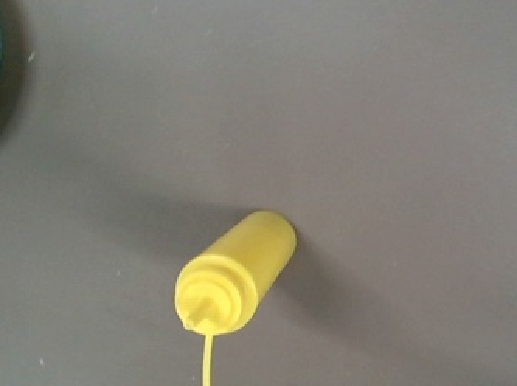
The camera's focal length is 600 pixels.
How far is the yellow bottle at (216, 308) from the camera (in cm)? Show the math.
True size ~ 4.3 cm
Endpoints: (175, 290), (246, 322)
Size in pixels = sqrt((246 - 175)**2 + (322 - 290)**2) = 78 px
Distance = focal length * true size / size in pixels = 600 * 4.3 / 78 = 33.1 cm
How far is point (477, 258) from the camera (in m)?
0.460
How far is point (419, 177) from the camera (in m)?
0.452
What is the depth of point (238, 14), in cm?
43.9
